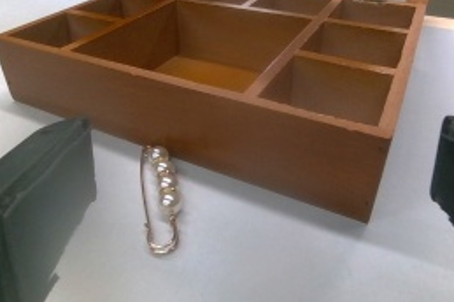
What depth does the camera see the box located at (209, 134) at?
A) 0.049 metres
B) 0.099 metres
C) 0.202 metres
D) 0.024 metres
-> C) 0.202 metres
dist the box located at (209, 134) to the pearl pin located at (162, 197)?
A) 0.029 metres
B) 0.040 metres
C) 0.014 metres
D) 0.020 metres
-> B) 0.040 metres
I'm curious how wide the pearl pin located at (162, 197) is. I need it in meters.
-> 0.018 metres.
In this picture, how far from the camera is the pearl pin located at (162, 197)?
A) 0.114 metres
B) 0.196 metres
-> B) 0.196 metres
